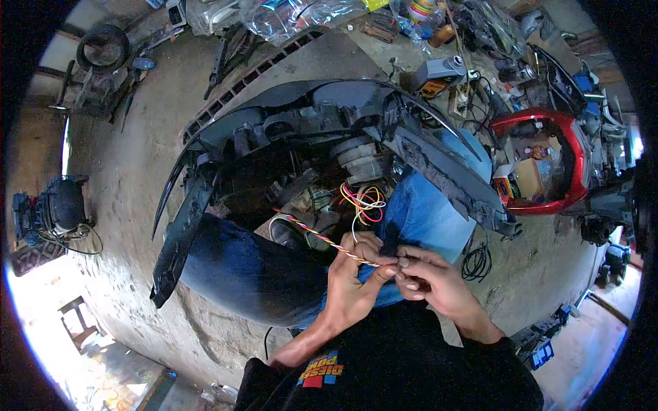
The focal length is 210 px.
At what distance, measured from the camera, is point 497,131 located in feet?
1.935

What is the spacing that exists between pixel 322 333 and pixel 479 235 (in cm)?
73.7

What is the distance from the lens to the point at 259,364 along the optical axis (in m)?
0.331

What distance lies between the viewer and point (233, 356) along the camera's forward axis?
2.549 feet

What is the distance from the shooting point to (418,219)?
28.3 centimetres

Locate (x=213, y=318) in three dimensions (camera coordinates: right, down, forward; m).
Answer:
(-0.527, 0.513, 0.756)

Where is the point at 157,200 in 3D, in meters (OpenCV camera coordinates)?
(-0.706, -0.027, 0.649)

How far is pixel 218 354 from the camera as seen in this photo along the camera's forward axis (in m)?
0.791

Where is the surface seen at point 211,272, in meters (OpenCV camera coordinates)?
(-0.177, 0.099, 0.271)

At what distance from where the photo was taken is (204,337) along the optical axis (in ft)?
2.558

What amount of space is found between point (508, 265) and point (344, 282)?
99.2cm

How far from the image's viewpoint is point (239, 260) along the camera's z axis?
0.295m

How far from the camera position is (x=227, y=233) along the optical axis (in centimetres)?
29.5

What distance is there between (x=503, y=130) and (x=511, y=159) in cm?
13.3

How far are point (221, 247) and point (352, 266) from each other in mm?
194

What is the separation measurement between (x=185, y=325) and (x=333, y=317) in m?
1.031

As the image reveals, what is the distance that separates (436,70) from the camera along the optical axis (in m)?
0.426
